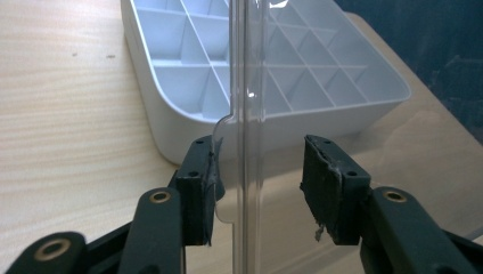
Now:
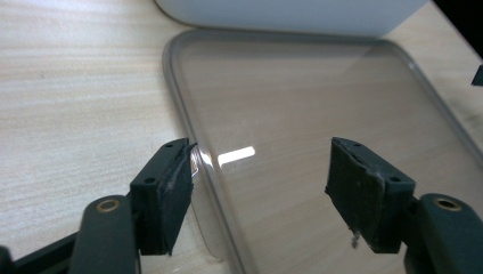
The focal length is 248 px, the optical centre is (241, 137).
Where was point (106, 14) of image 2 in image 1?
[119, 168]
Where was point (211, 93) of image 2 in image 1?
hidden
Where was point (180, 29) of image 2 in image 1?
[176, 168]
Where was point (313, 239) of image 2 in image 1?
out of view
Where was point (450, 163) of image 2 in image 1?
hidden
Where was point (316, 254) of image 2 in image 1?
out of view
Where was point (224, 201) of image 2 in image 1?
out of view
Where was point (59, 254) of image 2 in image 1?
on the gripper
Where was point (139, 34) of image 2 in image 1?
[143, 182]
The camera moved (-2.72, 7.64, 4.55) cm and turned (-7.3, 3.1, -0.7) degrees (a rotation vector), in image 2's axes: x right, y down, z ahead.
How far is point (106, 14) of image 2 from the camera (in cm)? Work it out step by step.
In image 1: (119, 168)
Lens distortion: small
With the camera's turn undone = (119, 168) rotated by (7.3, -3.1, 0.7) degrees = (103, 135)
Shift in y = 135 - 14 = 121 px
Pixels from centre = 135 - 137 = -2 px
Depth = (focal length * move down - pixels from centre * move ahead) / shift = (248 * 7.64 - (-2) * 4.55) / 121 = (1894.72 - (-9.1)) / 121 = 1903.82 / 121 = 15.7 cm
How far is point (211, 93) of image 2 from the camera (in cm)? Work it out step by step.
In image 1: hidden, so can't triangulate
Depth: about 16.2 cm
